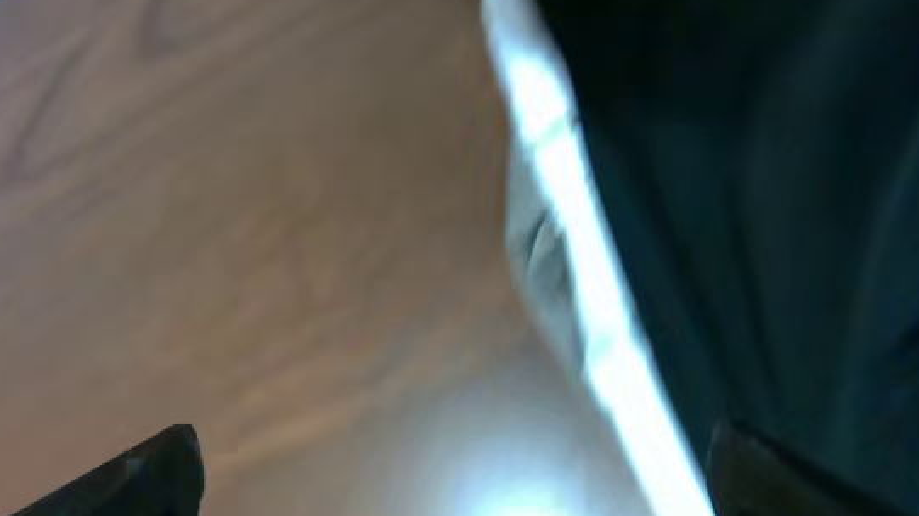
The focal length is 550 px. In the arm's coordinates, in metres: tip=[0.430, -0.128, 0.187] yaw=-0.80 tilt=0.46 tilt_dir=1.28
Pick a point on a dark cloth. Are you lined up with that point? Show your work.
Dark cloth: pixel (785, 82)
Spot straight below the gripper: (539, 323)
Error right in the picture ≈ 0.109 m
Error up in the picture ≈ 0.115 m
Picture right, in the arm's axes = (cos(yaw), sin(yaw)) = (cos(-0.80), sin(-0.80)) = (0.697, -0.717)
Picture up, in the arm's axes = (-sin(yaw), cos(yaw)) = (0.717, 0.697)
Move = error right · picture right + error up · picture up = 0.109 · (0.697, -0.717) + 0.115 · (0.717, 0.697) = (0.158, 0.002) m
New position = tip + move = (0.430, -0.128) + (0.158, 0.002) = (0.588, -0.126) m
Length of the move = √(0.158² + 0.002²) = 0.158 m
Lined up (within 0.02 m)? 0.158 ≥ 0.02, so no
